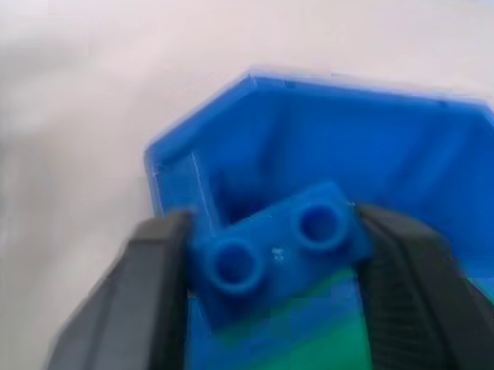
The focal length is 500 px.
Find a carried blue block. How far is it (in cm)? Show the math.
Pixel: (282, 250)
Edge pixels: (196, 294), (356, 217)
Size in pixels = √((356 - 196)² + (294 - 217)²) = 178 px
Physical size ≈ 3.1 cm
Depth = focal length · physical size / size in pixels = 500 · 3.1 / 178 = 8.7 cm
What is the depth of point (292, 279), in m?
0.086
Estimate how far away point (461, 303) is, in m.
0.065
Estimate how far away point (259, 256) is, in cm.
8.6
